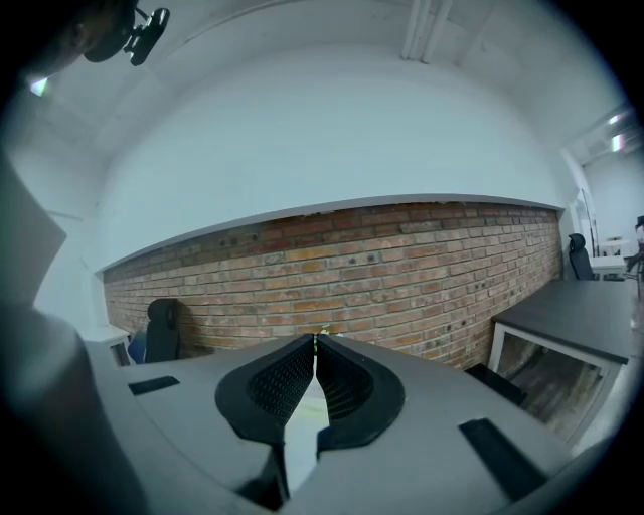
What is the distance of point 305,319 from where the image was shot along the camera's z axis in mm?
665

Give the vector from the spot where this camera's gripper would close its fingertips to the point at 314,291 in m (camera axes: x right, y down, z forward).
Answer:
(-0.021, 0.090, 0.564)

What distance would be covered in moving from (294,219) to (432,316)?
2.674 ft

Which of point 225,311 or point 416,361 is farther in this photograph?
point 225,311

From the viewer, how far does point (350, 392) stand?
0.07 metres

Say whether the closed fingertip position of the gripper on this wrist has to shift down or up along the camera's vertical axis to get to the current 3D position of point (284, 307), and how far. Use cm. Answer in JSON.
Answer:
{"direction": "down", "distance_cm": 17.0}

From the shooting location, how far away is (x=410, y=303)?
0.63 metres

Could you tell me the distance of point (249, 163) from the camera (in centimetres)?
57.4

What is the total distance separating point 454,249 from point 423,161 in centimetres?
45.8

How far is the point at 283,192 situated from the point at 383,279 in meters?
0.56

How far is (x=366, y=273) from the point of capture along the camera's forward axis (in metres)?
0.66

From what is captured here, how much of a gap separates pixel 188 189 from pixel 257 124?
0.48 meters

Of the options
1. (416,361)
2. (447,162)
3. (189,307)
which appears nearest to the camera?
(416,361)

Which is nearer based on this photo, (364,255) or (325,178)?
(325,178)

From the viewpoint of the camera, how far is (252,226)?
707 millimetres

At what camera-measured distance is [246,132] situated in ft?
1.92

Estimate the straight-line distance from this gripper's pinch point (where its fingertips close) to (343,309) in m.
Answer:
0.59

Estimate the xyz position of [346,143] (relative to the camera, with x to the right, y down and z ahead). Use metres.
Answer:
(0.109, -0.489, 0.546)

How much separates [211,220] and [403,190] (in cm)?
80.5

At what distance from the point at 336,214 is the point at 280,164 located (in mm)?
328

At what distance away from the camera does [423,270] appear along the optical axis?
638 mm

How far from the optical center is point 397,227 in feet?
2.15

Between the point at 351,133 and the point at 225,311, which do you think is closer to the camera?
the point at 351,133

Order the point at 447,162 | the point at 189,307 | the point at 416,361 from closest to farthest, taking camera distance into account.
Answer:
the point at 416,361
the point at 447,162
the point at 189,307

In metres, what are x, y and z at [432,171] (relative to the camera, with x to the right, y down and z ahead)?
(0.480, -0.378, 0.516)

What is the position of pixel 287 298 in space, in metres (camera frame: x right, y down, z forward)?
(-0.153, 0.180, 0.677)

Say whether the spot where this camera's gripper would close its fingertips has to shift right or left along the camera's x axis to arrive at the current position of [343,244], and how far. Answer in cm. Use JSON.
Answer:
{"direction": "right", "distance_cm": 10.9}
